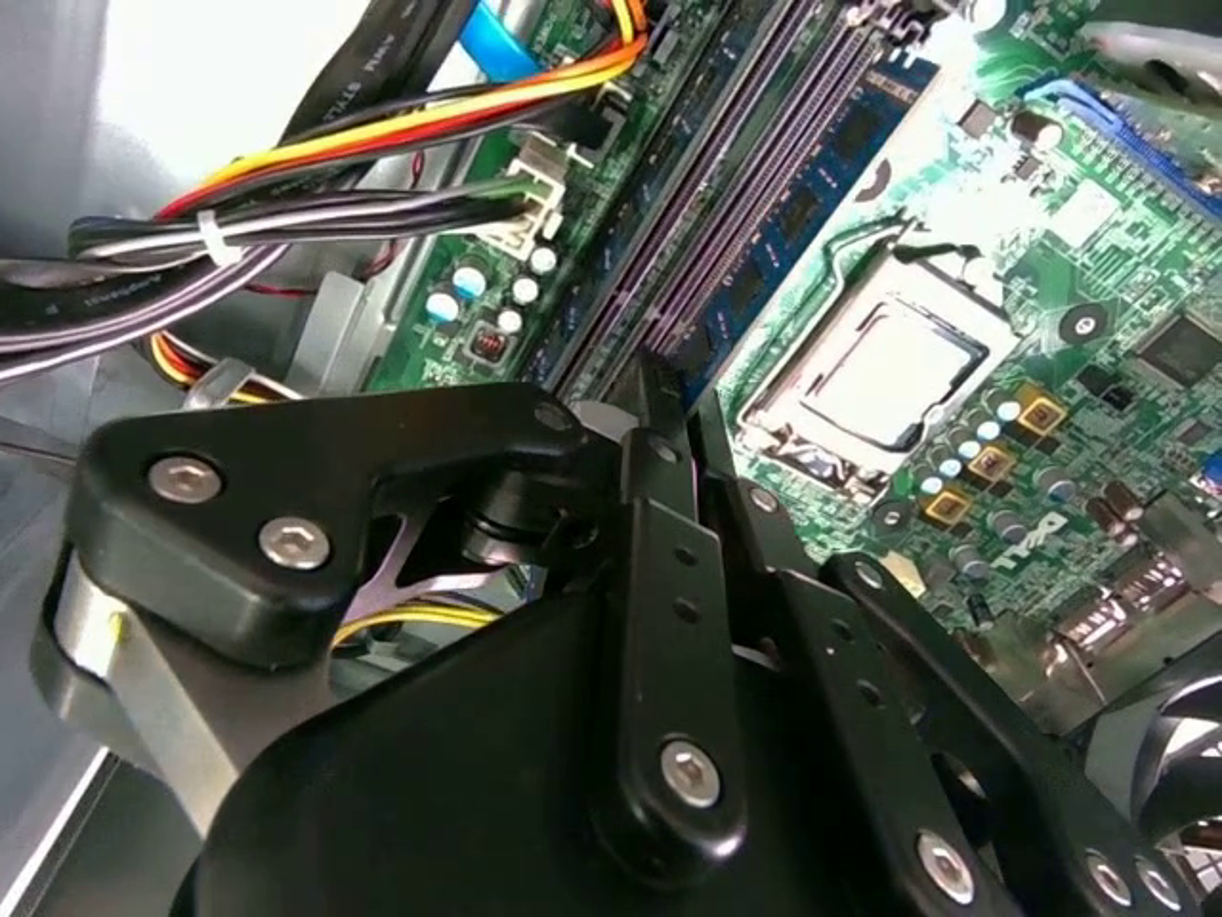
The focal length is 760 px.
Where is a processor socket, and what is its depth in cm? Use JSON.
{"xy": [909, 342], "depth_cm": 19.3}
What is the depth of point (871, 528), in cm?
23.6
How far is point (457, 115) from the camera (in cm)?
12.1
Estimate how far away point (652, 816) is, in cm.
6.0
